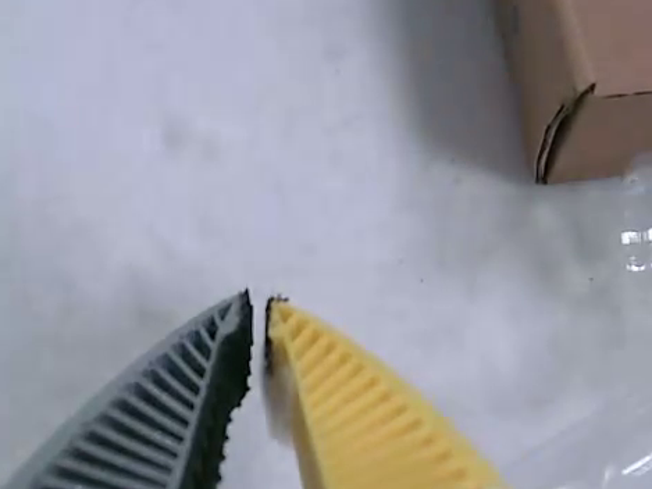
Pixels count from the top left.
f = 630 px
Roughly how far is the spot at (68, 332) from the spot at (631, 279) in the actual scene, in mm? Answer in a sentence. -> The real-world distance between the spot at (68, 332) and the spot at (631, 279) is approximately 163 mm.
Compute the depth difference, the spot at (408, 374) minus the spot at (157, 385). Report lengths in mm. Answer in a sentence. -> The extra depth of the spot at (408, 374) over the spot at (157, 385) is 71 mm.
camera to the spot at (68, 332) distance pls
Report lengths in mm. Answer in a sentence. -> Judging by eye, the spot at (68, 332) is 192 mm from the camera.
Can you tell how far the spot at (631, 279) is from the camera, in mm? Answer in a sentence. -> The distance from the camera to the spot at (631, 279) is 173 mm.
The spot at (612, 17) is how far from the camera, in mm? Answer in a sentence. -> Relative to the camera, the spot at (612, 17) sits at a depth of 194 mm.
